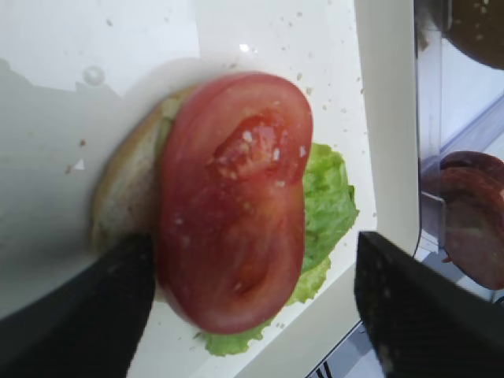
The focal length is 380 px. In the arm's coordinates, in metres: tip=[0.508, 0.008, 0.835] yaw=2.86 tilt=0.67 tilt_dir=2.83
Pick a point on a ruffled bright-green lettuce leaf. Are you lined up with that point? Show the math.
Ruffled bright-green lettuce leaf: at (327, 201)
Going straight down, the gripper lands at: (231, 241)
Offset right in the picture: about 0.055 m
Offset up in the picture: about -0.004 m
Picture right, in the arm's axes = (cos(yaw), sin(yaw)) = (cos(2.86), sin(2.86)) = (-0.961, 0.278)
Picture up, in the arm's axes = (-sin(yaw), cos(yaw)) = (-0.278, -0.961)
Move = offset right * picture right + offset up * picture up = 0.055 * (-0.961, 0.278) + (-0.004) * (-0.278, -0.961) = (-0.052, 0.019) m
Goal = tip + move = (0.508, 0.008) + (-0.052, 0.019) = (0.456, 0.027) m
Distance to move = sqrt((-0.052)^2 + 0.019^2) = 0.055 m
Lined up (within 0.02 m)? 0.055 >= 0.02, so no
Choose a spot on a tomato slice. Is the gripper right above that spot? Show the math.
Tomato slice: at (237, 201)
Going straight down, the gripper lands at: (231, 241)
Offset right in the picture: about 0.006 m
Offset up in the picture: about 0.013 m
Picture right, in the arm's axes = (cos(yaw), sin(yaw)) = (cos(2.86), sin(2.86)) = (-0.961, 0.278)
Picture up, in the arm's axes = (-sin(yaw), cos(yaw)) = (-0.278, -0.961)
Move = offset right * picture right + offset up * picture up = 0.006 * (-0.961, 0.278) + 0.013 * (-0.278, -0.961) = (-0.009, -0.011) m
Goal = tip + move = (0.508, 0.008) + (-0.009, -0.011) = (0.499, -0.003) m
Distance to move = sqrt((-0.009)^2 + (-0.011)^2) = 0.014 m
Lined up (within 0.02 m)? 0.014 < 0.02, so yes
